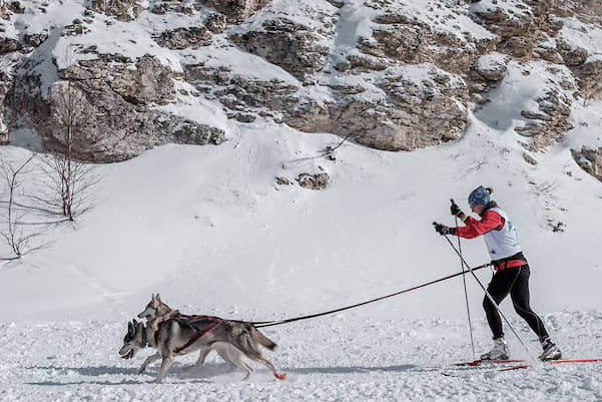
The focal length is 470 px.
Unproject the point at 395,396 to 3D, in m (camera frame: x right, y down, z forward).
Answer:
(0.90, 1.86, 4.34)

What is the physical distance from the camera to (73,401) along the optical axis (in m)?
4.41

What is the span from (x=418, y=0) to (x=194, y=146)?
11.6 metres

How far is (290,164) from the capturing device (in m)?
16.1

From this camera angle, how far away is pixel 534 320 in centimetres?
573

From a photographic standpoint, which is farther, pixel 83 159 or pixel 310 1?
pixel 310 1

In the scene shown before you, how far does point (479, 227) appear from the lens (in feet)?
18.8

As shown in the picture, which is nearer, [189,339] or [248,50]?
[189,339]

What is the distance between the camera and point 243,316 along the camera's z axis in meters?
10.3

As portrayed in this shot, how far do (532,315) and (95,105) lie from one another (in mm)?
14867

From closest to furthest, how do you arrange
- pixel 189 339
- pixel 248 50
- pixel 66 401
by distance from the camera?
pixel 66 401 < pixel 189 339 < pixel 248 50

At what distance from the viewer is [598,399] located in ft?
12.6

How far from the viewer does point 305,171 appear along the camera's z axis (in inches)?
629

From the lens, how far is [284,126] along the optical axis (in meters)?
17.3

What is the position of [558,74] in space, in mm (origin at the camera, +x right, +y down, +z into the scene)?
(11480, -5625, 20330)

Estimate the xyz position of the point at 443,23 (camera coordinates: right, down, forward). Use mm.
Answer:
(6015, -7468, 19590)

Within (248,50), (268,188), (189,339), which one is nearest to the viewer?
(189,339)

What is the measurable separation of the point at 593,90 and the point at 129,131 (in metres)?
19.9

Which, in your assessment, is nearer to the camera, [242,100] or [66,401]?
[66,401]

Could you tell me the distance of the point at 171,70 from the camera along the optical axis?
17.3 metres

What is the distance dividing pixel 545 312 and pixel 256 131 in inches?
432

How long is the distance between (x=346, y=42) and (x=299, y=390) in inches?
639

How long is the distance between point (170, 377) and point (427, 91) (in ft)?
50.3
